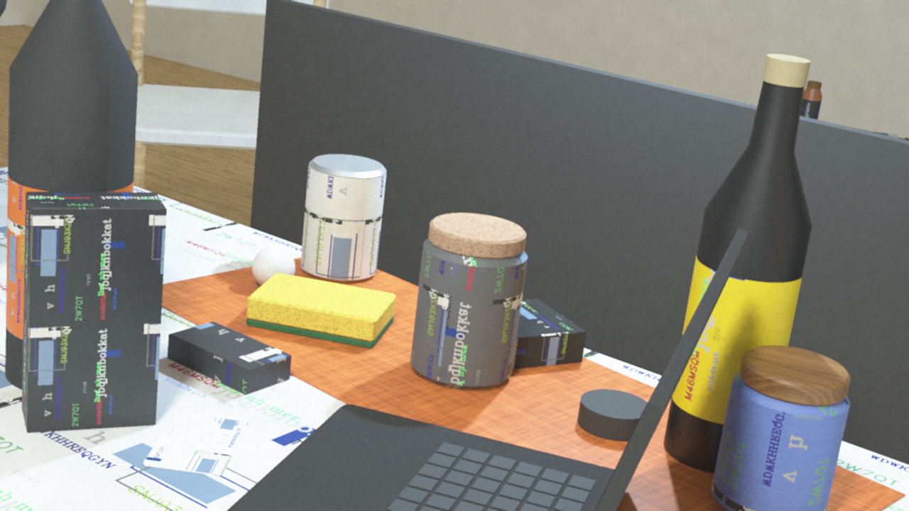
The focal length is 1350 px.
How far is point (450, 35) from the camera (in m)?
4.907
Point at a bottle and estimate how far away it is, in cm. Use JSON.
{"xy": [758, 272], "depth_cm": 93.8}
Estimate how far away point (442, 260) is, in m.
1.050
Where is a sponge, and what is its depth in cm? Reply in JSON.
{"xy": [321, 310], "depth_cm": 114.0}
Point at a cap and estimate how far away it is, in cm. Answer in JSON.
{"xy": [610, 414], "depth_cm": 102.0}
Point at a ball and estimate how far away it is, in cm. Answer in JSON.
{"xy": [272, 263], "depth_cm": 123.1}
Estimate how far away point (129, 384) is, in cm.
94.1
